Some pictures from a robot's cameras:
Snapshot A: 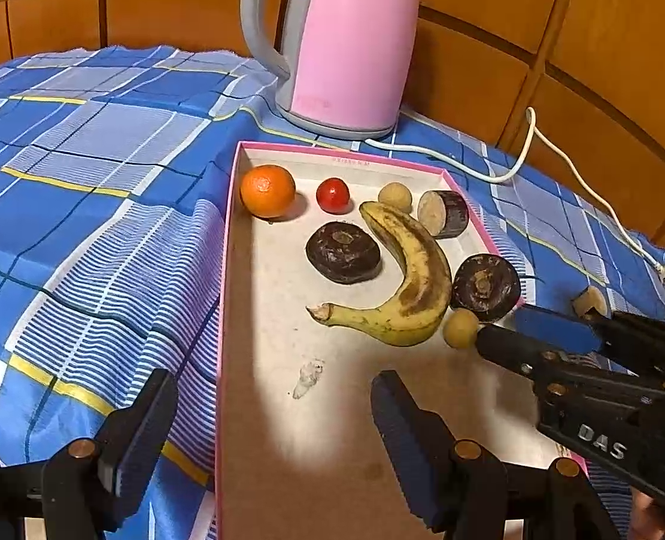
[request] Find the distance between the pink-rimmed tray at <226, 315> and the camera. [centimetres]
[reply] 17.3 centimeters
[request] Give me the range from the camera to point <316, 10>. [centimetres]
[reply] 28.4 centimeters
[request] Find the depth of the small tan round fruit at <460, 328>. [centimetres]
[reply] 21.2 centimeters
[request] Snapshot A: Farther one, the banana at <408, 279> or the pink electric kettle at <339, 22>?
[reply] the pink electric kettle
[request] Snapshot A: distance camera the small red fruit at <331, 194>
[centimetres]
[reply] 26.7 centimeters
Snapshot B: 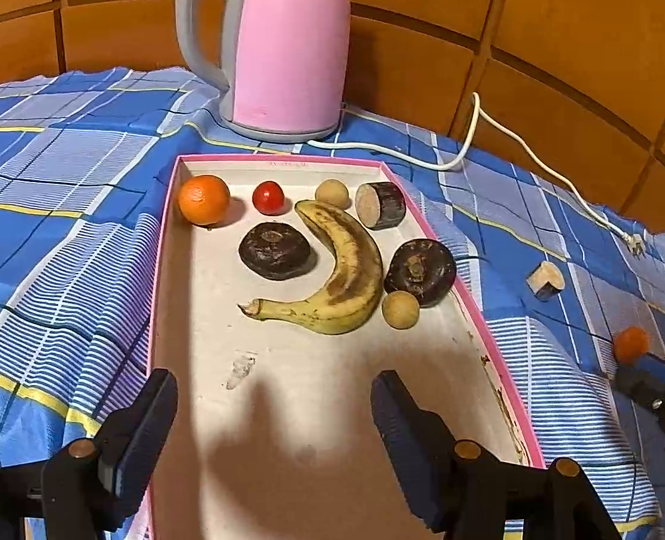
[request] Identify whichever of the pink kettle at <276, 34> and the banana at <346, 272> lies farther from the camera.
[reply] the pink kettle
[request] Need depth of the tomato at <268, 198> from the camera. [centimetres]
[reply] 27.5 centimeters
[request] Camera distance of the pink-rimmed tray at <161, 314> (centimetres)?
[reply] 18.0 centimeters
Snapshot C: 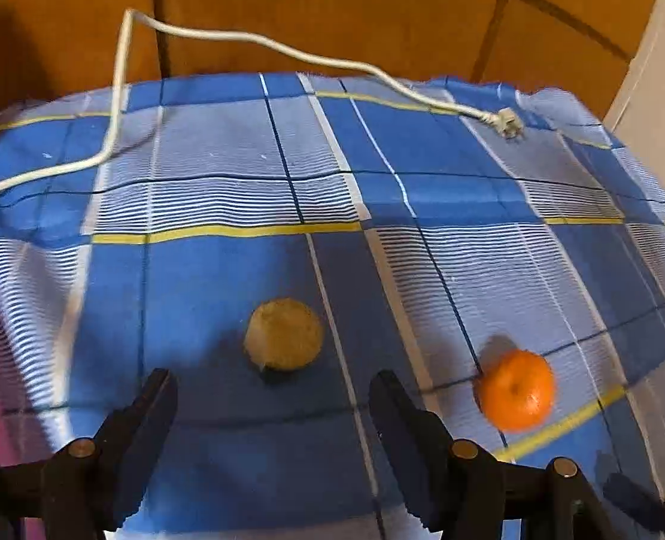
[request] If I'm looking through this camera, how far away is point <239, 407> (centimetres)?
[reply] 15.0 centimeters
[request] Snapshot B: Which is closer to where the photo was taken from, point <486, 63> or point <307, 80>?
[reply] point <307, 80>
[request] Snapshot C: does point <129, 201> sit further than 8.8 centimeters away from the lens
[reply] yes
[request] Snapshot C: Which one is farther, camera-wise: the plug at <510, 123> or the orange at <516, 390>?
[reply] the plug
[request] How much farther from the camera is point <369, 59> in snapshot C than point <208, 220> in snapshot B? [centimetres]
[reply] 12.5 centimeters
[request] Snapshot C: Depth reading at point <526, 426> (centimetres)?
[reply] 15.3 centimeters
